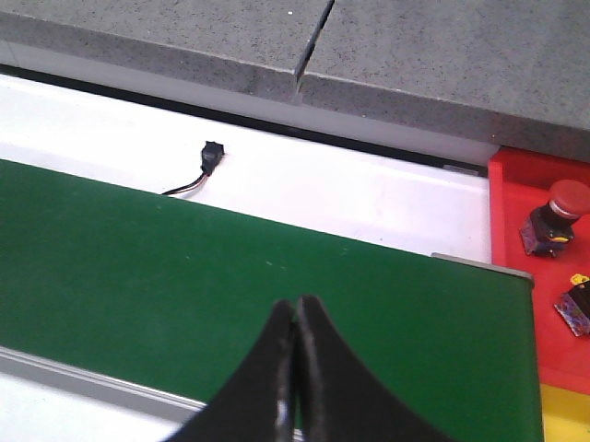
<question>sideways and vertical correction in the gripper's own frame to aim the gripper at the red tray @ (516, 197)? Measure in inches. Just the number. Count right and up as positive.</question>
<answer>[9.2, -3.5]</answer>
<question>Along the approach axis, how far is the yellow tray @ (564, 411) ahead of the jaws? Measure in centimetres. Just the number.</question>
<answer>17.5</answer>
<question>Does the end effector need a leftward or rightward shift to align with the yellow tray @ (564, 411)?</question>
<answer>right</answer>
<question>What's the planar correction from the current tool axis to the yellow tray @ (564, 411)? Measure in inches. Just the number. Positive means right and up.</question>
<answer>[8.0, -7.6]</answer>
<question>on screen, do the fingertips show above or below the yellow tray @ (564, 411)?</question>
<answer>above</answer>
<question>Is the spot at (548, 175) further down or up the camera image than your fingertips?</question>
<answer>up</answer>
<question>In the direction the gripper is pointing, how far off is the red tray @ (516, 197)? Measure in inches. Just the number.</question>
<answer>14.5</answer>
